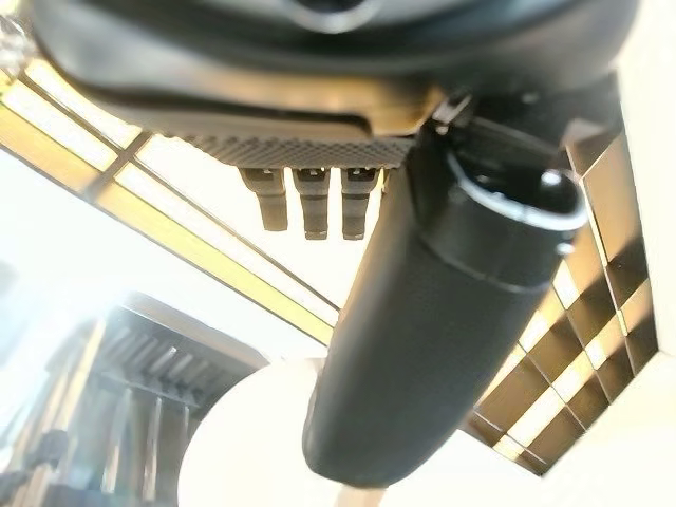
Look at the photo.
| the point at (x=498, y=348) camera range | 5.9cm |
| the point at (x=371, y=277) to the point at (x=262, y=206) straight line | 10.3cm |
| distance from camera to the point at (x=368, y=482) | 8.0cm |
